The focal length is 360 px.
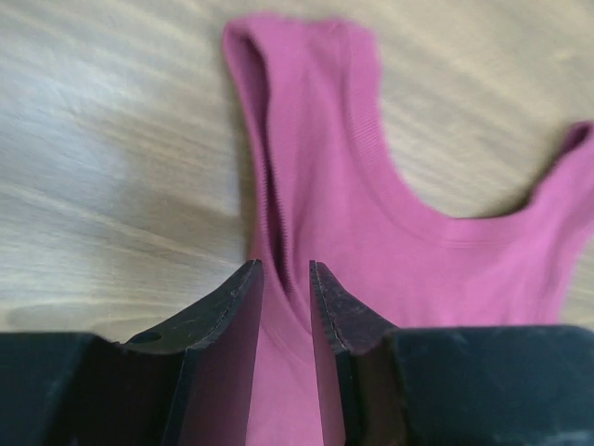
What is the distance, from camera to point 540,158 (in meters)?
0.25

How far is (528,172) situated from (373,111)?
5.18 inches

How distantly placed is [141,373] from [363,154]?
0.17m

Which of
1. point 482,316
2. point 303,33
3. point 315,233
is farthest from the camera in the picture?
point 482,316

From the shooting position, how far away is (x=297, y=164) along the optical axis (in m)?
0.18

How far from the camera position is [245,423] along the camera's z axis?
109 mm

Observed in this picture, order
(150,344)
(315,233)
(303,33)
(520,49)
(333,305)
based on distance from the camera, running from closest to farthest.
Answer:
(150,344), (333,305), (303,33), (315,233), (520,49)

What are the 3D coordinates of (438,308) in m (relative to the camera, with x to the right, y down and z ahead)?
(0.092, 0.053, 0.240)

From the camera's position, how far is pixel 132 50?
5.89 inches

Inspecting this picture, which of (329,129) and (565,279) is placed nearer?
(329,129)

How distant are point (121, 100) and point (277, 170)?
0.242 feet

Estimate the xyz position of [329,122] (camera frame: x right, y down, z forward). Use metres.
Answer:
(0.015, -0.053, 0.182)

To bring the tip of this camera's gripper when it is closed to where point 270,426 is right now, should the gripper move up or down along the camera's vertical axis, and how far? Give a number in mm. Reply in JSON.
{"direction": "down", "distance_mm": 102}

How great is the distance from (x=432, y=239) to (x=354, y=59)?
11.6 cm

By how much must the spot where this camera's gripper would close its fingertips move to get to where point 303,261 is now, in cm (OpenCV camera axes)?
(0.8, 0.2, 4.4)

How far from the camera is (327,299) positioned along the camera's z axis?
3.89 inches

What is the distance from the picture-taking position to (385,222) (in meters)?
0.21

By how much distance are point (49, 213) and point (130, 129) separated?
0.05m

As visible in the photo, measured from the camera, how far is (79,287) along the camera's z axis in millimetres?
163

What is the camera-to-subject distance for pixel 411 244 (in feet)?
0.73

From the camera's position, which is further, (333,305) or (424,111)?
(424,111)

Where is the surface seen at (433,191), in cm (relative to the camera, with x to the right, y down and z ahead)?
(8.2, -2.2, 22.1)

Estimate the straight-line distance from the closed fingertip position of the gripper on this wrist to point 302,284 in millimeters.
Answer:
48

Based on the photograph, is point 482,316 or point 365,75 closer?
point 365,75

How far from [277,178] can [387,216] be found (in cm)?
7.2

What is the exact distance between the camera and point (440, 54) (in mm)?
201

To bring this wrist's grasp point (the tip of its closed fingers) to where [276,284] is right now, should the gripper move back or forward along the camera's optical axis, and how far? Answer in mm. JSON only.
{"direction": "forward", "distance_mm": 39}
